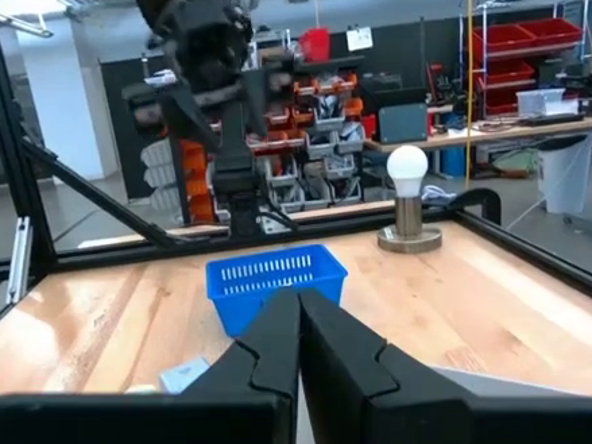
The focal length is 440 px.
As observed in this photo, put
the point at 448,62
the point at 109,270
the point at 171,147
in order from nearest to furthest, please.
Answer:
the point at 109,270 → the point at 171,147 → the point at 448,62

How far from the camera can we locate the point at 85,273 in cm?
70.9

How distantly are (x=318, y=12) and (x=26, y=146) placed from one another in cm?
435.1

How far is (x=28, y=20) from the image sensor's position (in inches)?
172.86

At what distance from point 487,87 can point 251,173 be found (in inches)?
135.35

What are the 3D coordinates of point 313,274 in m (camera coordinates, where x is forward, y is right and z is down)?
(0.566, 0.021, 0.068)

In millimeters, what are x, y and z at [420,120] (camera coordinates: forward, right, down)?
(2238, 605, -498)

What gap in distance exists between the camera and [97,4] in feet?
14.459

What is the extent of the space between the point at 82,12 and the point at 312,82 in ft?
11.574

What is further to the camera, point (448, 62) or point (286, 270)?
point (448, 62)

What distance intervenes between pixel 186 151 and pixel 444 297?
2175 millimetres

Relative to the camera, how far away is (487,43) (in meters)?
3.799

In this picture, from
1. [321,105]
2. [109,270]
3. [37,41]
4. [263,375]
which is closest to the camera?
[263,375]

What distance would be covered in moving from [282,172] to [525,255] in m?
1.853

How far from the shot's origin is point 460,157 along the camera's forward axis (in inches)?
142.53

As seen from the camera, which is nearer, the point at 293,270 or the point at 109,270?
the point at 293,270

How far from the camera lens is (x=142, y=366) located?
433mm

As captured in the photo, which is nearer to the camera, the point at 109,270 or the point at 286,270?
the point at 286,270

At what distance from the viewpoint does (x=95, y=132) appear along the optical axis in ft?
15.417

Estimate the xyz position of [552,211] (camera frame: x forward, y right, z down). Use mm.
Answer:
(3192, 1755, -72)

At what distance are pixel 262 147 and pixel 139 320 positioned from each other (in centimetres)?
188.8

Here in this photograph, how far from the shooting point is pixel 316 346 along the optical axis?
81 mm

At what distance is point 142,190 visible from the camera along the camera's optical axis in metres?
4.030
